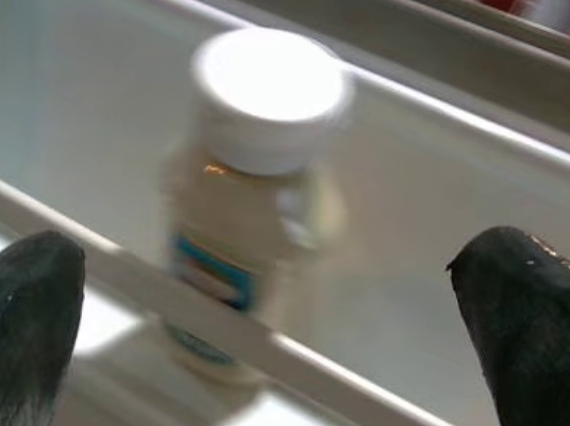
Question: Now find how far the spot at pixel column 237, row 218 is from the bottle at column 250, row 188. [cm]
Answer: 0.9

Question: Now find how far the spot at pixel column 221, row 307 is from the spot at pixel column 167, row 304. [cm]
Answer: 1.9

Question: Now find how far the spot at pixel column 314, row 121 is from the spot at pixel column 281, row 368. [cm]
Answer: 7.4

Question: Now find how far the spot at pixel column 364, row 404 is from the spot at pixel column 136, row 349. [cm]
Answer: 7.8

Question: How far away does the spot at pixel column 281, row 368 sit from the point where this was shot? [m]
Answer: 0.169

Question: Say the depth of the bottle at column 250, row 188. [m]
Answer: 0.149

